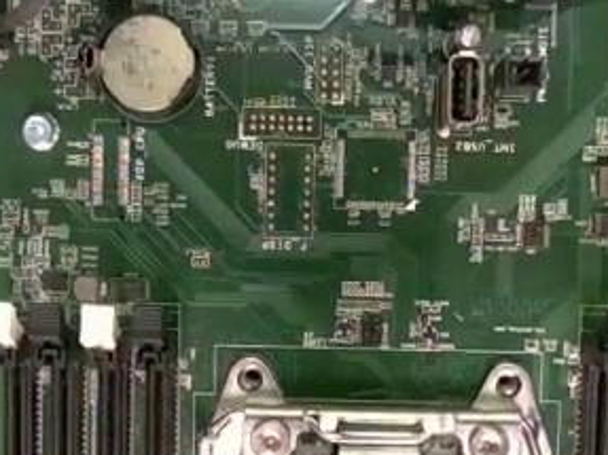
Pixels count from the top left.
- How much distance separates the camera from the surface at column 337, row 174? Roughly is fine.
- 0.18 m
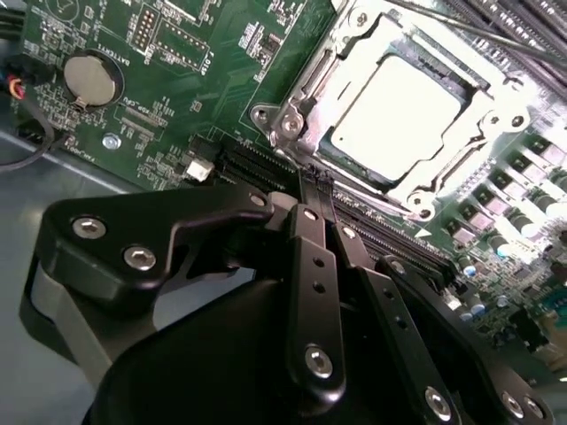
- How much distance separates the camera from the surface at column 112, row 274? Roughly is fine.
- 0.07 m
